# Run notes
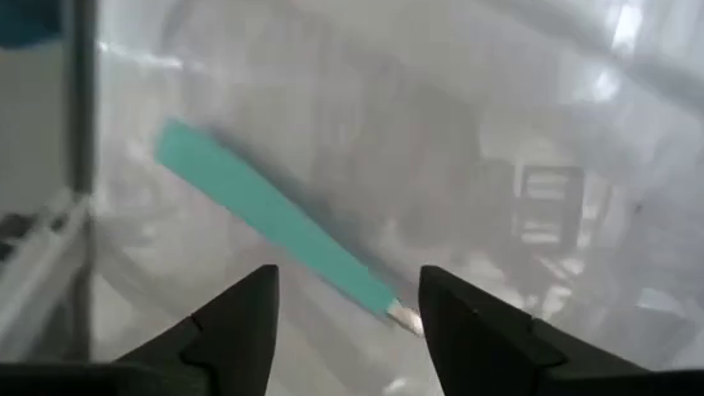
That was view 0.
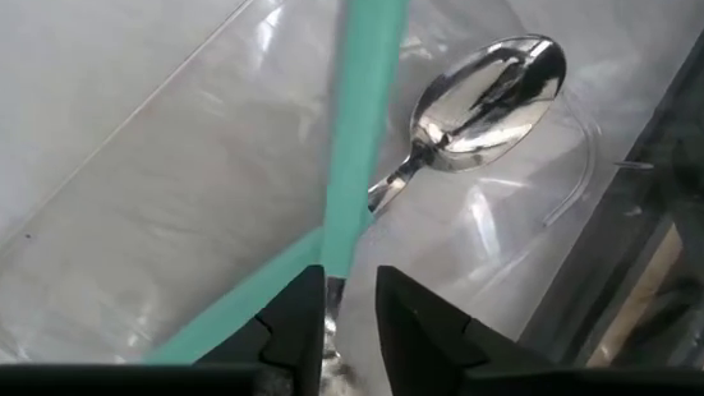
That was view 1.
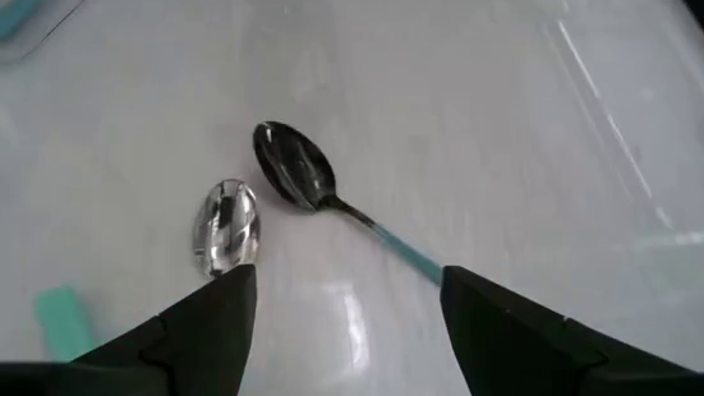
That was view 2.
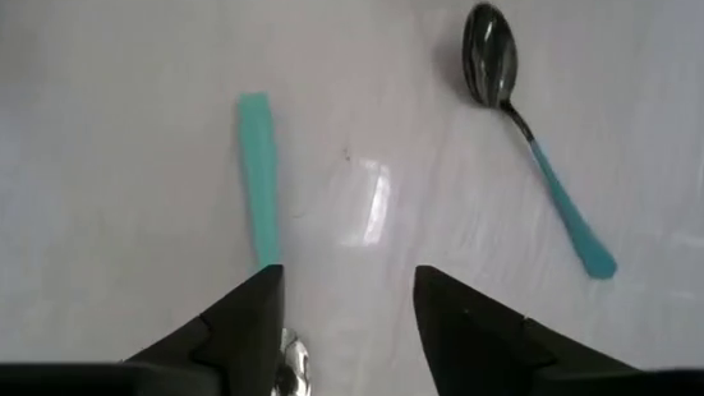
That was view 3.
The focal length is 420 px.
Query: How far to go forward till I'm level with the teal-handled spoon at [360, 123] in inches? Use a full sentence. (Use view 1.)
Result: Along the tool axis, the teal-handled spoon at [360, 123] sits beyond the tool tip by 2.3in.
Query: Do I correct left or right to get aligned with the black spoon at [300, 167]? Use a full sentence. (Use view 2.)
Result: To line up with the black spoon at [300, 167], the gripper must shift left.
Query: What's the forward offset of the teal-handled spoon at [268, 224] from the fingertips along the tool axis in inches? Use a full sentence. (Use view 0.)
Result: Along the tool axis, the teal-handled spoon at [268, 224] sits beyond the tool tip by 2.1in.
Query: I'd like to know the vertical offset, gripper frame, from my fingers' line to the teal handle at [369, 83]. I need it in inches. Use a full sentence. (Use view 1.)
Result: Viewed through the wrist-mounted camera, the teal handle at [369, 83] is displaced vertically from the gripper's boresight by 1.9in up.
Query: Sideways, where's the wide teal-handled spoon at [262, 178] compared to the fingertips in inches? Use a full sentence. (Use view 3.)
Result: The lateral move that lines the hand up with the wide teal-handled spoon at [262, 178] is 1.5in left.
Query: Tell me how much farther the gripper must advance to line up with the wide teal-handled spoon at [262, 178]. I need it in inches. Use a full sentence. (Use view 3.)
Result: The approach depth from the fingertips to the wide teal-handled spoon at [262, 178] is about 5.6in.
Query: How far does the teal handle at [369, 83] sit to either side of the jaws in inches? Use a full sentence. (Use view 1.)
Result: The lateral offset of the teal handle at [369, 83] from the gripper fingertips is 0.4in right.
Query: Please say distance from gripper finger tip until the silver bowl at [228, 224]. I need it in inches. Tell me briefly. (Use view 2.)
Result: Distance from the fingertips to the silver bowl at [228, 224]: 5.2in.
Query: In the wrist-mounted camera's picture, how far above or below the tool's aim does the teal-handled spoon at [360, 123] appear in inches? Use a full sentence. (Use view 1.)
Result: The up/down move of the end effector in its own frame that lines it up with the teal-handled spoon at [360, 123] is 1.3in up.
